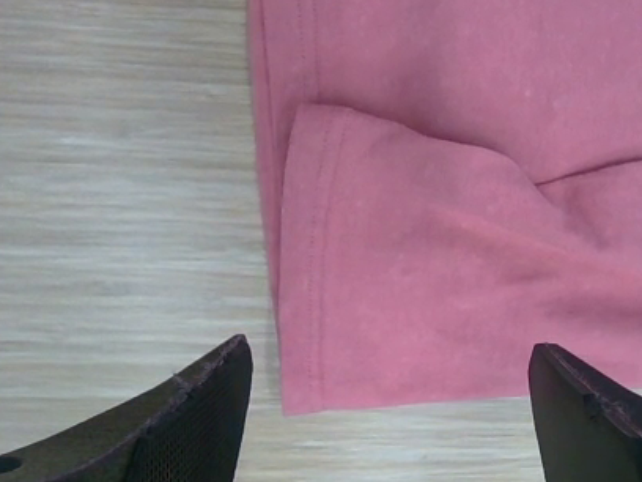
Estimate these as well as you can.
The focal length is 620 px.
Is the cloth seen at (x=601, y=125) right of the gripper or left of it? Right for the cloth seen at (x=601, y=125).
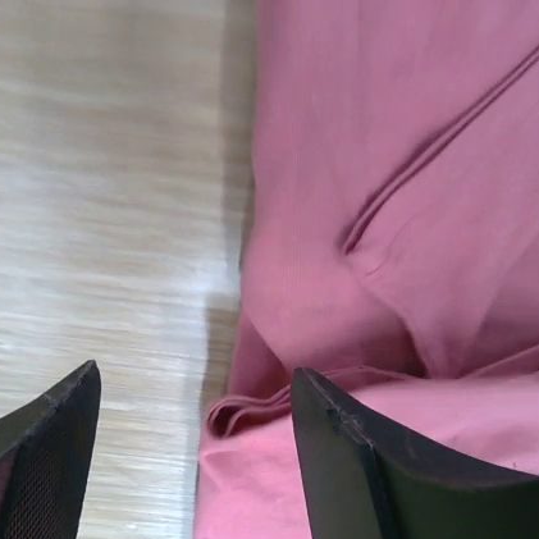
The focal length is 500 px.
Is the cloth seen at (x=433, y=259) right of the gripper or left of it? Right for the cloth seen at (x=433, y=259).
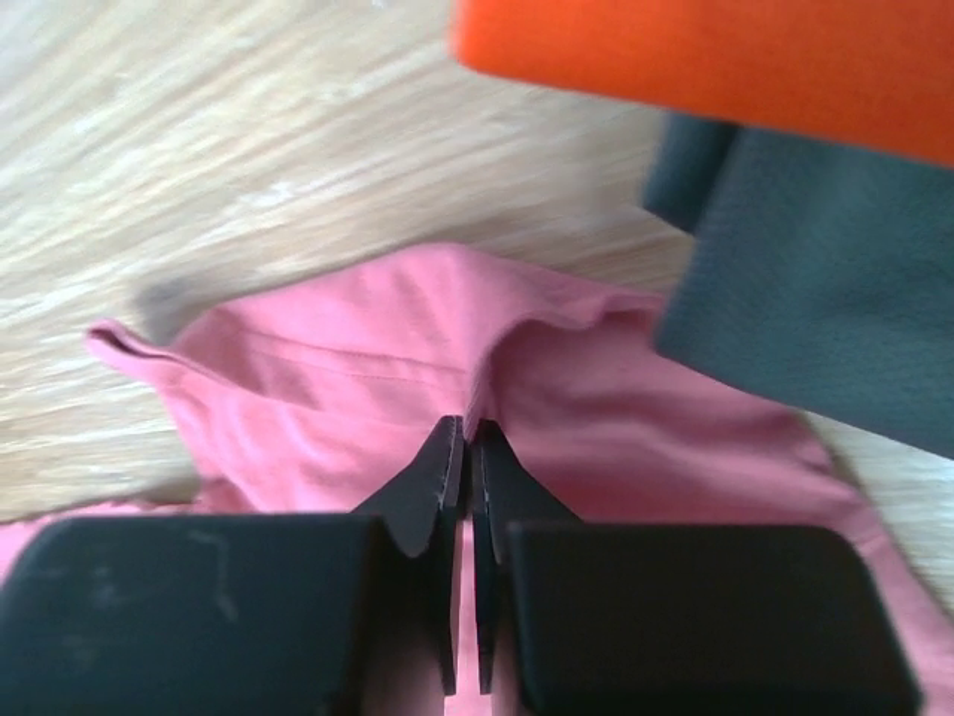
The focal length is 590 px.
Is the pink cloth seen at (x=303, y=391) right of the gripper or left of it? Left for the pink cloth seen at (x=303, y=391).
